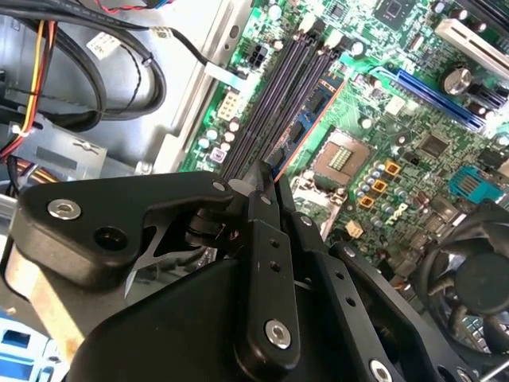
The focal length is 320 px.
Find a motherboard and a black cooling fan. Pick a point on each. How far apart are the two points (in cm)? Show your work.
Motherboard: pixel (371, 101), depth ≈ 25.0 cm
Black cooling fan: pixel (464, 278), depth ≈ 22.9 cm
Difference in the image plane ≈ 14.8 cm
Depth difference = 25.0 - 22.9 = 2.1 cm
Straight-line distance = √(difference in the image plane² + depth difference²) = √(14.8² + 2.1²) = 14.9 cm
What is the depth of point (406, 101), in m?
0.251
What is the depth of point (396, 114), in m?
0.255
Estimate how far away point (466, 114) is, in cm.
24.6
